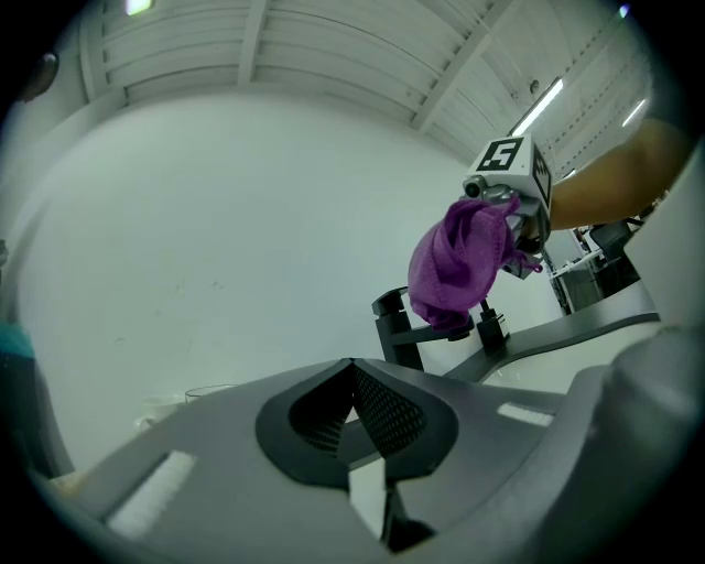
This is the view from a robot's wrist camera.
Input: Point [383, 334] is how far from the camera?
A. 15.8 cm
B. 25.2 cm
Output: B
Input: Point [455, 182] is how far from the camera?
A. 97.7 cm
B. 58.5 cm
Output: A
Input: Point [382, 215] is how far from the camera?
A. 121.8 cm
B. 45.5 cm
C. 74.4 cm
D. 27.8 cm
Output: B
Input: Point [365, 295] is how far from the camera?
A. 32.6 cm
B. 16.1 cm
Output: A
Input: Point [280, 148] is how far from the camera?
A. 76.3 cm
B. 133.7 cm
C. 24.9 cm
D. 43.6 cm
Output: D
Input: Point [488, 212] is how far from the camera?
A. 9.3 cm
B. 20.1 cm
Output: A
